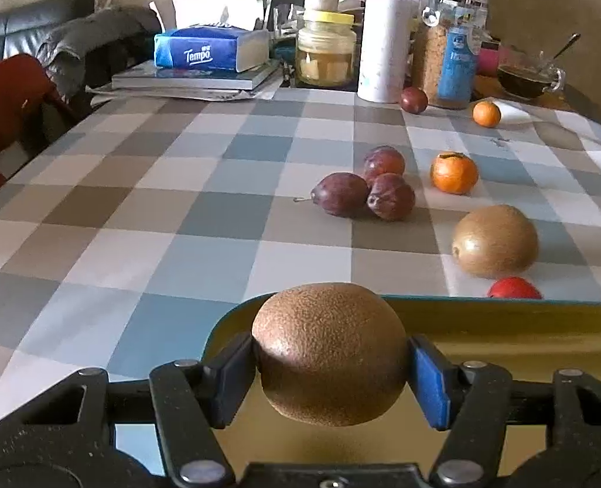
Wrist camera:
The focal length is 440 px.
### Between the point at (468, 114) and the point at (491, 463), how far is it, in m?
0.583

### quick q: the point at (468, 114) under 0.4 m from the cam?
Nope

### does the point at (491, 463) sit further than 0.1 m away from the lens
Nope

